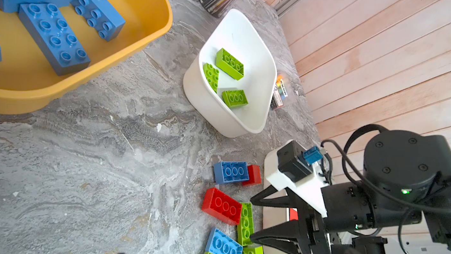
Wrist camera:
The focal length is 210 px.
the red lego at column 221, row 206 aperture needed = 3.8 cm
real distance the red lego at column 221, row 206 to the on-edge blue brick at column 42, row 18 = 29.7 cm
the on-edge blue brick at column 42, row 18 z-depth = 22.2 cm
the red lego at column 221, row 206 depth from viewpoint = 32.8 cm
